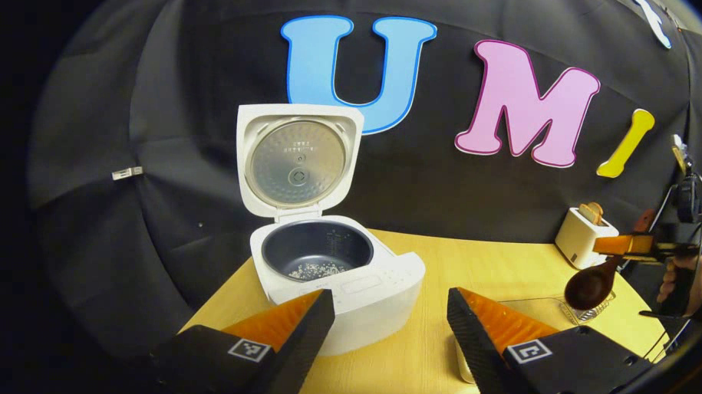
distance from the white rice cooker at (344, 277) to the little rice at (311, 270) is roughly 219 millimeters
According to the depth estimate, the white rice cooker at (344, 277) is 313 millimeters from the camera.
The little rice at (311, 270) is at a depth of 509 millimeters.
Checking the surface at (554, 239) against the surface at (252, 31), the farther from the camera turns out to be the surface at (554, 239).
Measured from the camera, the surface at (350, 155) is 509 millimeters away.
